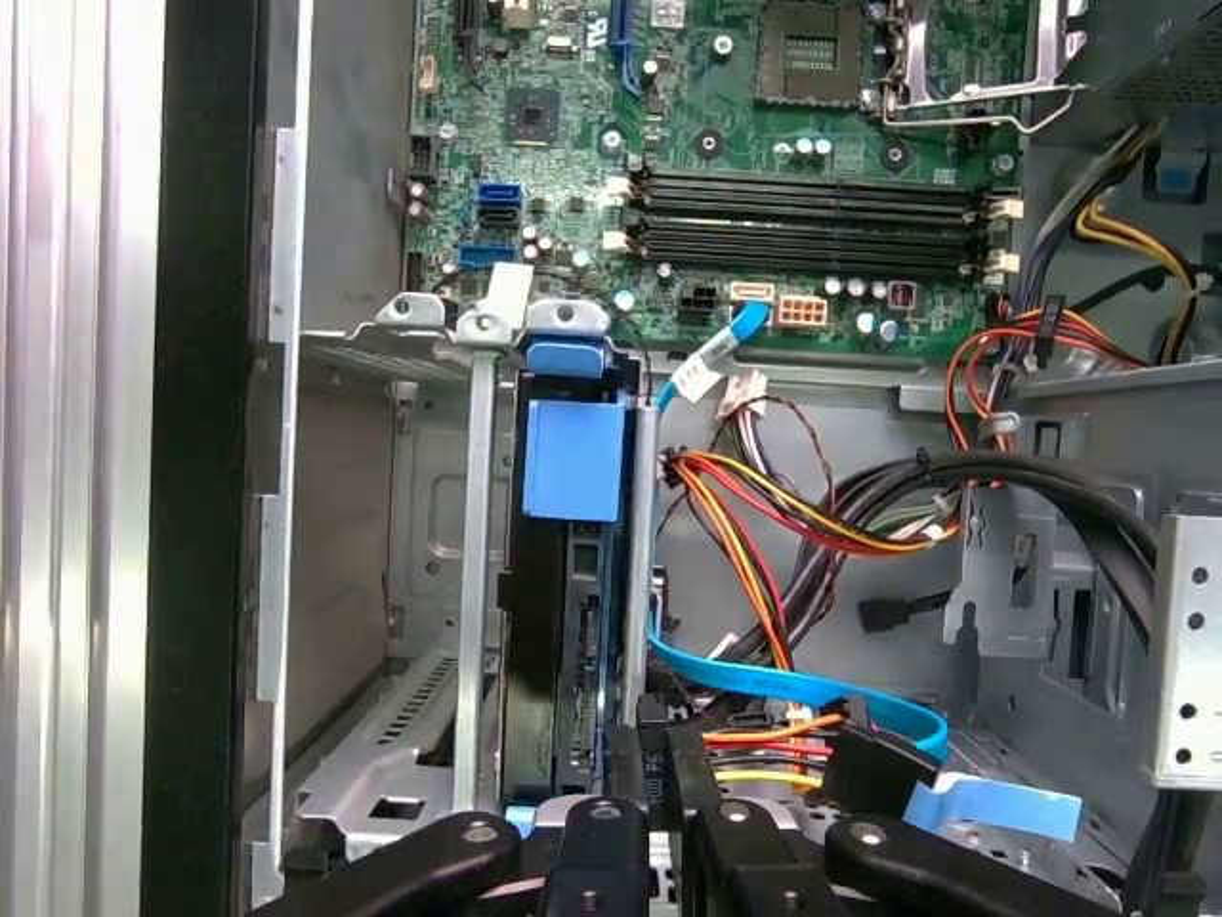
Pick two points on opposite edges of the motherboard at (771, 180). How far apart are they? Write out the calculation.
Physical span ≈ 24.7 cm
Edges: (405, 180), (1018, 180)
Span in the image = 1018 - 405 = 613 px
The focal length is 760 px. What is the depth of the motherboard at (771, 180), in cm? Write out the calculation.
Distance = focal length * physical span / span in the image = 760 * 24.7 / 613 = 30.6 cm
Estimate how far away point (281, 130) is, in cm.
15.6
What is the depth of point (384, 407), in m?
0.308
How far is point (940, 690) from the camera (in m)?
0.329
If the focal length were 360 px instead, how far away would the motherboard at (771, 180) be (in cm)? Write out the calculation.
Distance = focal length * physical span / span in the image = 360 * 24.7 / 613 = 14.5 cm
